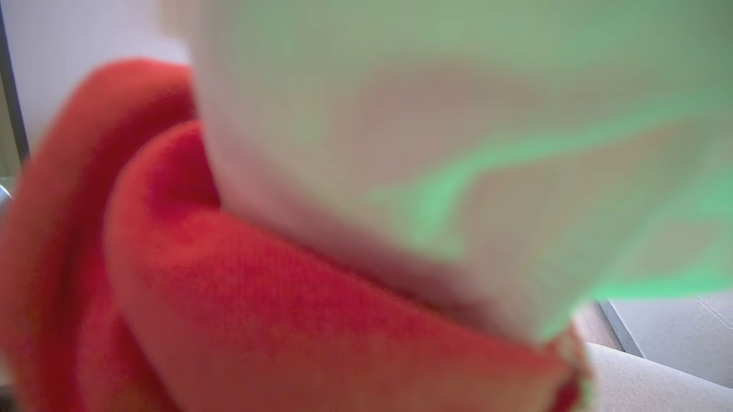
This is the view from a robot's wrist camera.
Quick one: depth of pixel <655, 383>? ~352 millimetres
